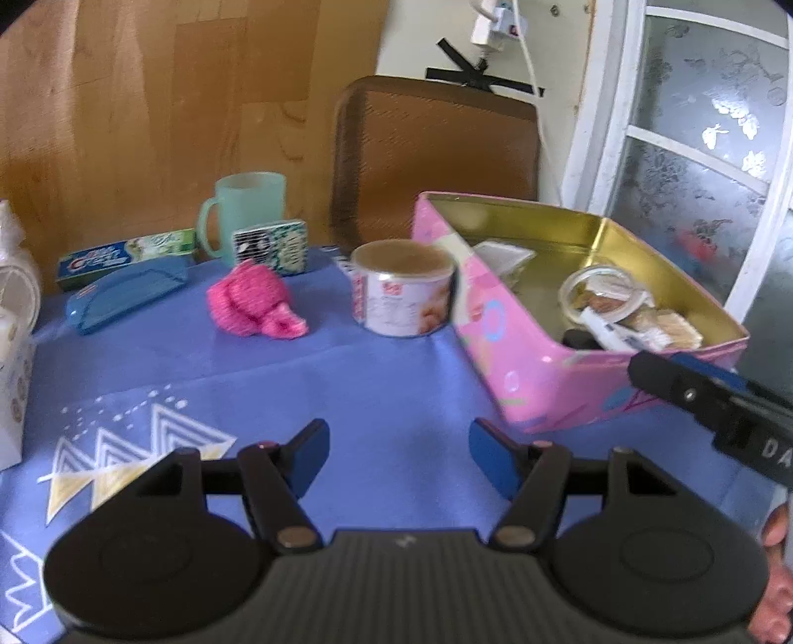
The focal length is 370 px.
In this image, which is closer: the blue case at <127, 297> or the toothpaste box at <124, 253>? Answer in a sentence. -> Between the blue case at <127, 297> and the toothpaste box at <124, 253>, the one more in the foreground is the blue case.
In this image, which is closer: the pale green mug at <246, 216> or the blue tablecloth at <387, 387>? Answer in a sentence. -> Between the pale green mug at <246, 216> and the blue tablecloth at <387, 387>, the one more in the foreground is the blue tablecloth.
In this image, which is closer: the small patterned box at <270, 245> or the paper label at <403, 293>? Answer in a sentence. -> Between the small patterned box at <270, 245> and the paper label at <403, 293>, the one more in the foreground is the paper label.
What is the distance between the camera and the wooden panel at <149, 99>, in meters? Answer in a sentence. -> The wooden panel at <149, 99> appears at a camera distance of 0.291 meters.
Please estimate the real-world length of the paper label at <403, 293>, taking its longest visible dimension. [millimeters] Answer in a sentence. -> The longest visible dimension of the paper label at <403, 293> is 77 millimeters.
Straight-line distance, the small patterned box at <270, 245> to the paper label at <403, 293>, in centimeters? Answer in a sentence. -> The 3D distance between the small patterned box at <270, 245> and the paper label at <403, 293> comes to 16.2 centimeters.
